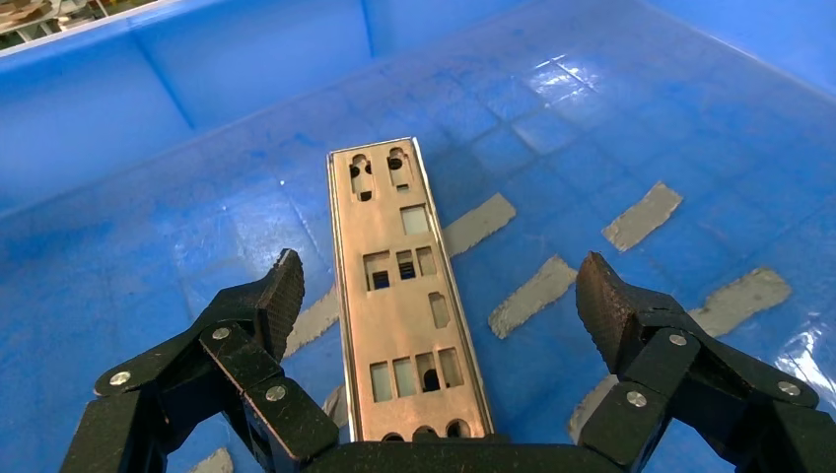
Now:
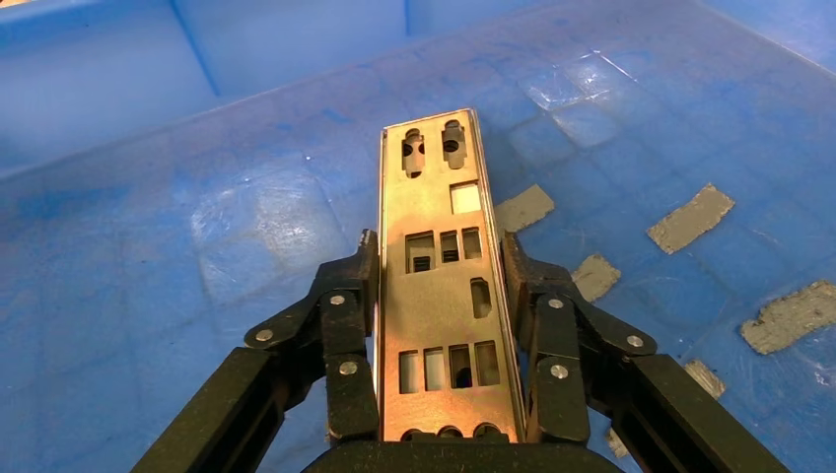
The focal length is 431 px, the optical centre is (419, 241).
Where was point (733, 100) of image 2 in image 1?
[681, 98]
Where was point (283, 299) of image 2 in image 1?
hidden
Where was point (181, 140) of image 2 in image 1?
[160, 173]
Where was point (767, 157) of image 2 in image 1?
[712, 152]
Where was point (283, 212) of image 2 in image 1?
[260, 236]
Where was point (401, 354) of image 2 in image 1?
[372, 365]
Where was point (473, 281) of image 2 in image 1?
[431, 295]
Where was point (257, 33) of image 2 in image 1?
[226, 67]
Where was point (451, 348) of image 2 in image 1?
[417, 357]
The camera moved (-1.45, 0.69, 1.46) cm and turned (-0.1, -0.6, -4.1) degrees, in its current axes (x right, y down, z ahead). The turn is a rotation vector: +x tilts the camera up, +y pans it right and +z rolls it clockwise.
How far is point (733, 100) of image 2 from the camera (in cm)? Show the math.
In image 1: (681, 98)
Lens distortion: small
Without the rotation = (681, 98) rotated by (0.1, 0.6, 4.1) degrees = (697, 116)
Disparity in x = 697 - 733 = -36 px
Pixels from centre = 697 - 419 = 278 px
Depth = (focal length * move right - pixels from centre * move ahead) / disparity = (431 * (-1.45) - 278 * 1.46) / (-36) = (-624.95 - 405.88) / (-36) = -1030.83 / (-36) = 28.6 cm
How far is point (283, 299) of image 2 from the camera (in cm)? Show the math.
In image 1: hidden, so can't triangulate
Estimated depth: about 21.4 cm
